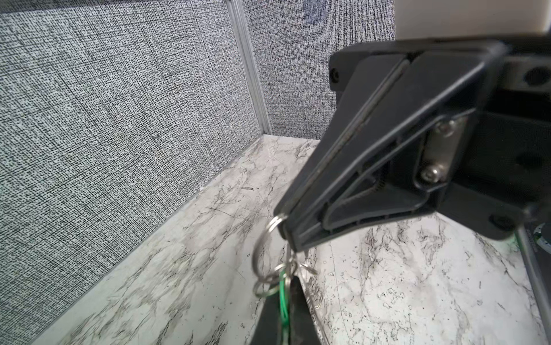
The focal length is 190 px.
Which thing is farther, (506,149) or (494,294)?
(494,294)

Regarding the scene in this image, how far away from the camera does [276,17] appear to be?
0.594 m

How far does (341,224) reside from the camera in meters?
0.075

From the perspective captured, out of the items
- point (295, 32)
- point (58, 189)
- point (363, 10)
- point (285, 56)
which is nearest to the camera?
point (58, 189)

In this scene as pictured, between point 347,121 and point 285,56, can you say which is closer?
point 347,121

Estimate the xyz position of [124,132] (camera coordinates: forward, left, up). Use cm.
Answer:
(45.7, 38.0, 9.9)

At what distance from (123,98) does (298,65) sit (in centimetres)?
50.0

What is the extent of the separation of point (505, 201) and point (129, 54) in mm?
630

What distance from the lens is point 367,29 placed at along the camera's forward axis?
504mm

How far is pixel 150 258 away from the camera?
0.442 m

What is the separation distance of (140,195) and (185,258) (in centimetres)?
21.8

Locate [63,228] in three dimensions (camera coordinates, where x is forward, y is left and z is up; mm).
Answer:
(396, 456, -99)

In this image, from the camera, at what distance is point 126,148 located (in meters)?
0.466

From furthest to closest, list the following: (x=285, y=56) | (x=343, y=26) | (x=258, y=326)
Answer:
(x=285, y=56), (x=343, y=26), (x=258, y=326)

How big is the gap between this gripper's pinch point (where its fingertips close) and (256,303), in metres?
0.279

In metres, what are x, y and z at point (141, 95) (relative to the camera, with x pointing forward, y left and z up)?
(0.472, 0.350, 0.189)

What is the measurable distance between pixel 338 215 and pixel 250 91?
2.580ft

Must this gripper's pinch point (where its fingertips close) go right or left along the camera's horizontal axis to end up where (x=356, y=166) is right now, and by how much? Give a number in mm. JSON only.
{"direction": "right", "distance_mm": 25}

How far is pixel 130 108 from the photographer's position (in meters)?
0.458

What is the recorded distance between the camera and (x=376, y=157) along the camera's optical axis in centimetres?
6.7

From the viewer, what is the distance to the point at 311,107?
70.8 centimetres

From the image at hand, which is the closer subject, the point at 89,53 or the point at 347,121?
the point at 347,121

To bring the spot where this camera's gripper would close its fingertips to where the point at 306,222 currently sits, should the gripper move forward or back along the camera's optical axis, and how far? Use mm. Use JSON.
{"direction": "back", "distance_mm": 29}

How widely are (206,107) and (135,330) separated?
54.5 centimetres

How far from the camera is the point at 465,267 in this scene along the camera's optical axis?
0.996 feet

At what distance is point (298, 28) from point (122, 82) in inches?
19.24

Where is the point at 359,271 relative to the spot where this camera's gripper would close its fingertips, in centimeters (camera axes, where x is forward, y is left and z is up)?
(23.7, -13.1, -10.1)
